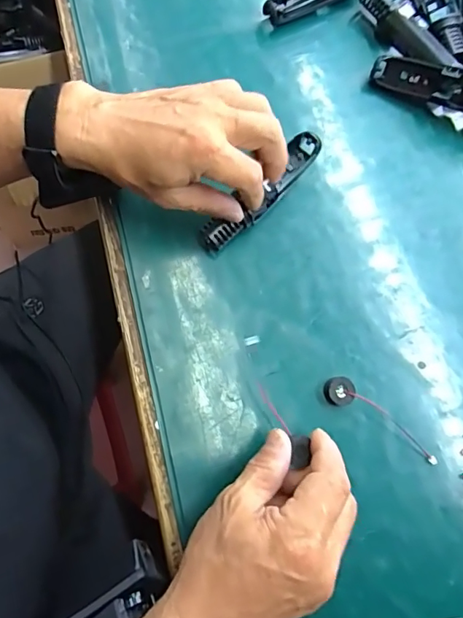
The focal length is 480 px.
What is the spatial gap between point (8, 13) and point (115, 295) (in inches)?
21.24

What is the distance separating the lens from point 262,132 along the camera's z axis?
0.327 m

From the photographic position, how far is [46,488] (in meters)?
0.392

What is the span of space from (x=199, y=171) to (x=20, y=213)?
85.3cm

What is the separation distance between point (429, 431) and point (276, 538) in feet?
0.547

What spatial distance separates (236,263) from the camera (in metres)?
0.396

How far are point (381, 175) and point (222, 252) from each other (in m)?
0.160

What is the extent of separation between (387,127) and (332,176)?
0.254 feet

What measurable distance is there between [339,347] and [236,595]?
0.191 metres

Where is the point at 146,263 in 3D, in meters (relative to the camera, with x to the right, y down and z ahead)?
(-0.071, -0.038, 0.385)

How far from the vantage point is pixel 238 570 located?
275mm

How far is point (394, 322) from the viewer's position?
0.404 metres

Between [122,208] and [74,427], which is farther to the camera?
[74,427]

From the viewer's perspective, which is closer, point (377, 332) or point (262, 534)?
point (262, 534)

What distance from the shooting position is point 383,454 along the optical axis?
1.251 feet

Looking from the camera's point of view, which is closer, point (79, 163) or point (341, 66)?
point (79, 163)

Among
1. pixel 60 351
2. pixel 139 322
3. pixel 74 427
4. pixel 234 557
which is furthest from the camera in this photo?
pixel 60 351

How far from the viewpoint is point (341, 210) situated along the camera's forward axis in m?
0.422

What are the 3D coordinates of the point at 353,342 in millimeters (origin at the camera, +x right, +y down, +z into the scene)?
(93, 25, 395)

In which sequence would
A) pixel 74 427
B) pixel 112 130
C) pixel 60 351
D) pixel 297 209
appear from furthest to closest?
1. pixel 60 351
2. pixel 74 427
3. pixel 297 209
4. pixel 112 130

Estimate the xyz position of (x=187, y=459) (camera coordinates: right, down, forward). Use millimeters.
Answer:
(-34, 109, 355)

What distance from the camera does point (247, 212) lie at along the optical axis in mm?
382

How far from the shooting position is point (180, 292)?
0.384 m
